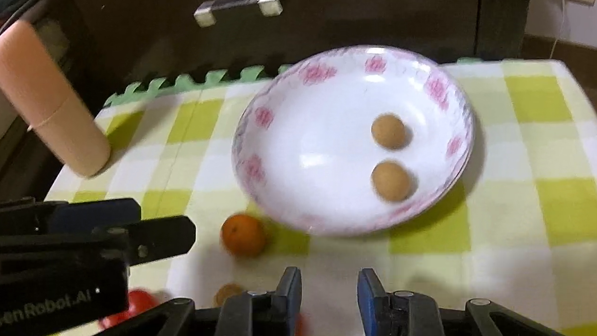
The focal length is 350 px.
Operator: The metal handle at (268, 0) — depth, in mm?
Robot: 287 millimeters
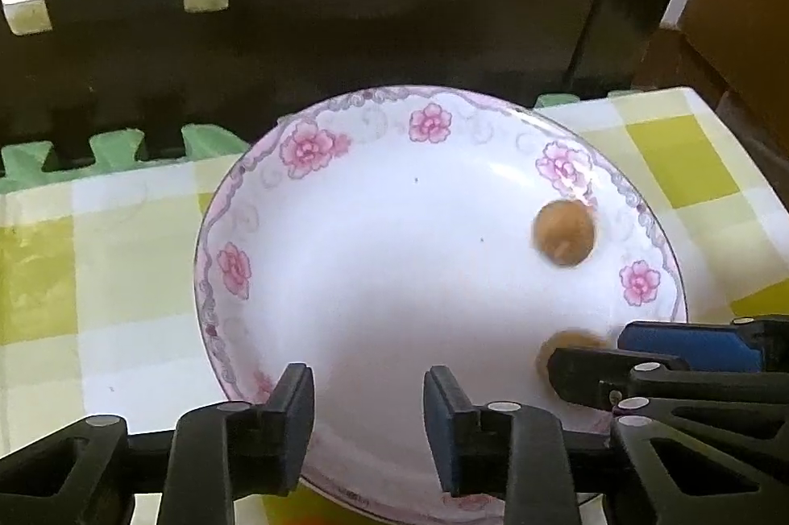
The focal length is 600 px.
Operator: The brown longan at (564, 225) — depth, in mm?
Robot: 243 millimeters
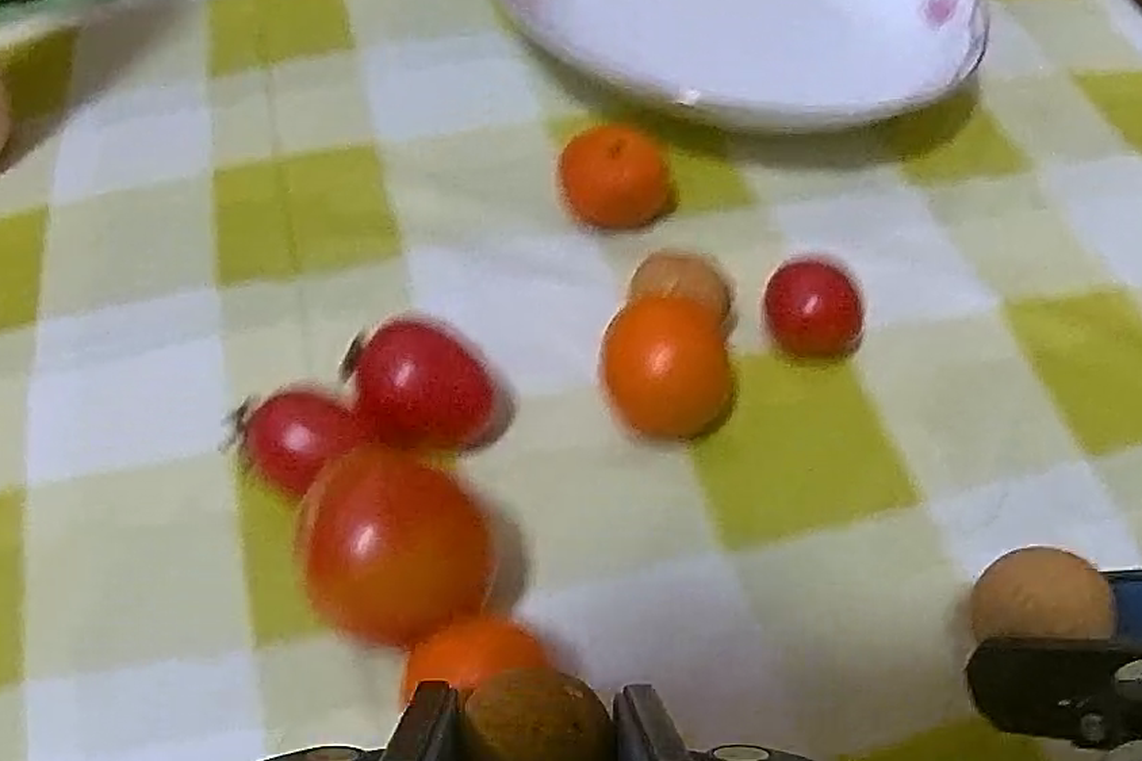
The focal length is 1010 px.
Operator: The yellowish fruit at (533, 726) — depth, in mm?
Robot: 140 millimeters
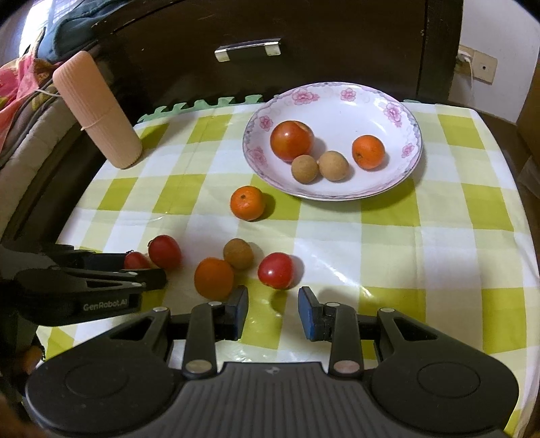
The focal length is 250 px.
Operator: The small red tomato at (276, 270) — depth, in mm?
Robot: 189 millimeters
